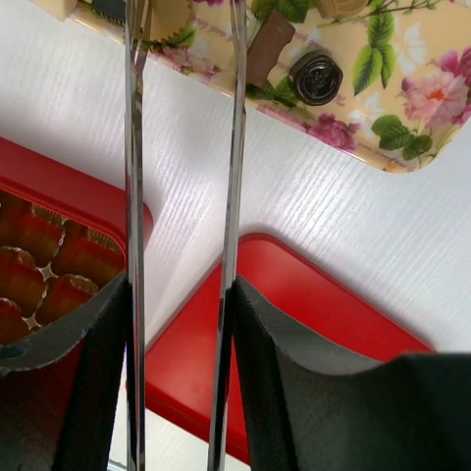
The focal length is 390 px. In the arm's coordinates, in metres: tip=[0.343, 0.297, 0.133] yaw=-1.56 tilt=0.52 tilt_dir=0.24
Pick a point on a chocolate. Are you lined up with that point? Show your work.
Chocolate: at (276, 33)
Where the gripper would land: (205, 199)
Offset right in the image ≈ 0.036 m
Offset up in the image ≈ 0.097 m
Image right, in the arm's axes = (cos(yaw), sin(yaw)) = (cos(-1.56), sin(-1.56)) = (0.011, -1.000)
Image up, in the arm's axes = (-sin(yaw), cos(yaw)) = (1.000, 0.011)
Move = offset right × image right + offset up × image up = 0.036 × (0.011, -1.000) + 0.097 × (1.000, 0.011) = (0.097, -0.035) m
Target = tip + move = (0.343, 0.297) + (0.097, -0.035) = (0.440, 0.262) m
Distance to move = √(0.097² + (-0.035)²) = 0.103 m
Lined up (within 0.02 m)? 0.103 ≥ 0.02, so no
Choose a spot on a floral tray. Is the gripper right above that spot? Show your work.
Floral tray: at (417, 61)
Where the gripper would land: (205, 199)
Offset right in the image ≈ 0.113 m
Offset up in the image ≈ 0.085 m
Image right, in the arm's axes = (cos(yaw), sin(yaw)) = (cos(-1.56), sin(-1.56)) = (0.011, -1.000)
Image up, in the arm's axes = (-sin(yaw), cos(yaw)) = (1.000, 0.011)
Move = offset right × image right + offset up × image up = 0.113 × (0.011, -1.000) + 0.085 × (1.000, 0.011) = (0.086, -0.112) m
Target = tip + move = (0.343, 0.297) + (0.086, -0.112) = (0.429, 0.185) m
Distance to move = √(0.086² + (-0.112)²) = 0.141 m
Lined up (within 0.02 m)? 0.141 ≥ 0.02, so no
